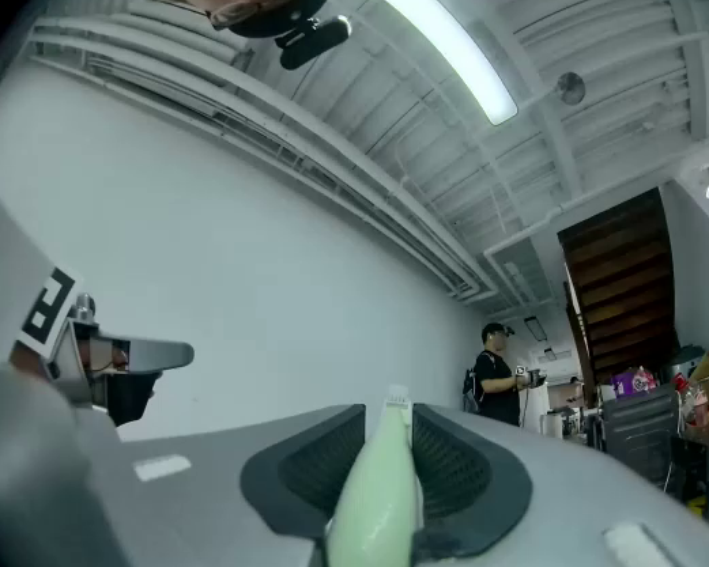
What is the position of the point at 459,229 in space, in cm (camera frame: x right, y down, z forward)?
(106.2, -58.5, 191.7)

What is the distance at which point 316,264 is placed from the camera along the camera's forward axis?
136.8cm

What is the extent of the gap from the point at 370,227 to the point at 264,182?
961 millimetres

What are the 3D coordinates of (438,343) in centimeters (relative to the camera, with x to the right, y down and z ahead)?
(81.1, 58.0, 181.3)

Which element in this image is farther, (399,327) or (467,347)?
(467,347)

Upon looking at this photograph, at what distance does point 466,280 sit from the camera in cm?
207.5

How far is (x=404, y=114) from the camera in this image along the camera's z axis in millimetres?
1233

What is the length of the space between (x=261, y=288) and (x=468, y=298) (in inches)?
90.24

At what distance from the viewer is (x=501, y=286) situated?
7.388ft

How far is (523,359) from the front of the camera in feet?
11.314

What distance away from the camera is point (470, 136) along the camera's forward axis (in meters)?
1.214

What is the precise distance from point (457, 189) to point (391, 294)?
3.641ft

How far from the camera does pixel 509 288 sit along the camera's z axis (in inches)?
88.59

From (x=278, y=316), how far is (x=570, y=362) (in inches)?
267.76

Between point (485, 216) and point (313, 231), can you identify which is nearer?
point (313, 231)

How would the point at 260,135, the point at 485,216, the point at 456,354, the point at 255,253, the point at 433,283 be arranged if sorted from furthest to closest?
the point at 433,283
the point at 456,354
the point at 485,216
the point at 260,135
the point at 255,253

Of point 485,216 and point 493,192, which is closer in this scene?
point 493,192

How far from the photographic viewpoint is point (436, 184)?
1614mm

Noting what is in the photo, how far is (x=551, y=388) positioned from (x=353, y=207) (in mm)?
6680

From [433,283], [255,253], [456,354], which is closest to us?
[255,253]

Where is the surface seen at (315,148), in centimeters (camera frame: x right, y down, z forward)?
(-28.1, -88.6, 125.3)

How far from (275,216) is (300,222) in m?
0.173

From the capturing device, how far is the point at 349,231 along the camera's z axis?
1.688 m
